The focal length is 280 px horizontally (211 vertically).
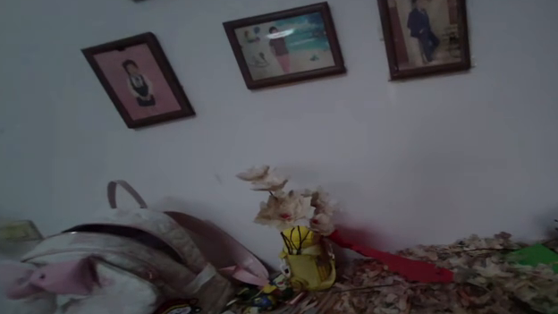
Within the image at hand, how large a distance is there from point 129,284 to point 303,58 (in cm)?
59.6

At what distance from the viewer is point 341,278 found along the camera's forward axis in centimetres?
56.8

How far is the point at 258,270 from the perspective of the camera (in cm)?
69.6

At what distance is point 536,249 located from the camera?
0.42m

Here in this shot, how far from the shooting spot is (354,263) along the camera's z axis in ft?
2.01

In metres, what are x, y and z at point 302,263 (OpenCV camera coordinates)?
(0.044, 0.293, 0.557)

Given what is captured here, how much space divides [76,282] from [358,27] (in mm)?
719

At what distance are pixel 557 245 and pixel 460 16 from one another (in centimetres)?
65.5

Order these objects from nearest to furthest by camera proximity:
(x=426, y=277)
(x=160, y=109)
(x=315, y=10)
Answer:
1. (x=426, y=277)
2. (x=315, y=10)
3. (x=160, y=109)

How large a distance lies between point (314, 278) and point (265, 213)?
1.007 ft

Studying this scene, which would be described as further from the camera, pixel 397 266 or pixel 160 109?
pixel 160 109

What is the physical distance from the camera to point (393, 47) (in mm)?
537

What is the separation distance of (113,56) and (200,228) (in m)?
0.50

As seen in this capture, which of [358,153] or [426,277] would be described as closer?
[426,277]

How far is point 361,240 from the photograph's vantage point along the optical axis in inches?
23.85

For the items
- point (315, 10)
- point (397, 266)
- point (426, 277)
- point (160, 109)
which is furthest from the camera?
point (160, 109)

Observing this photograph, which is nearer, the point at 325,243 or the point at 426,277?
the point at 426,277

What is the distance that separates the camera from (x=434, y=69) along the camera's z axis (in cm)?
51.6

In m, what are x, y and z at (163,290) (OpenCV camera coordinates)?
(-0.192, 0.303, 0.511)

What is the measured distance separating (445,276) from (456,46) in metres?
0.58

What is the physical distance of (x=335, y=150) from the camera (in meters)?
0.62

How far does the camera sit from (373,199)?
61.2cm

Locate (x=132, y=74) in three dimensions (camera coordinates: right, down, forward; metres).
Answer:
(-0.273, -0.209, 0.715)
